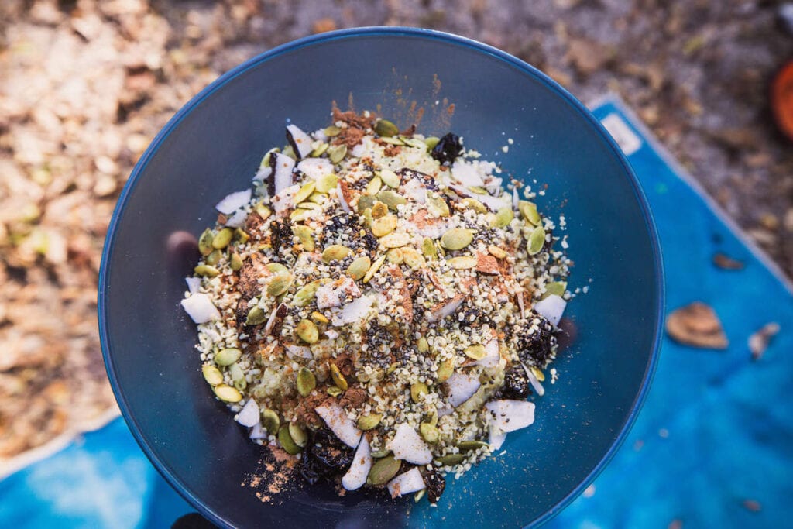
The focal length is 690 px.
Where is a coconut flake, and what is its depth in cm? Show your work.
Pixel: (358, 466)
Edges: (351, 489), (368, 439)
Apparent size = sqrt((368 - 351)**2 + (489 - 439)**2) = 53 px
Real size ~ 1.9 cm
Distance from the camera = focal length * real size / apparent size = 690 * 1.9 / 53 = 24.7 cm
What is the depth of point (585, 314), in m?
0.271
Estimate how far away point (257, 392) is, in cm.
25.9
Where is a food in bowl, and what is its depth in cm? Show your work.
Pixel: (378, 305)
Edges: (232, 194), (530, 423)
Apparent size = sqrt((530 - 232)**2 + (423 - 194)**2) = 376 px
Real size ~ 13.8 cm
Distance from the camera = focal length * real size / apparent size = 690 * 13.8 / 376 = 25.3 cm
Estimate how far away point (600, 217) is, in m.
0.271
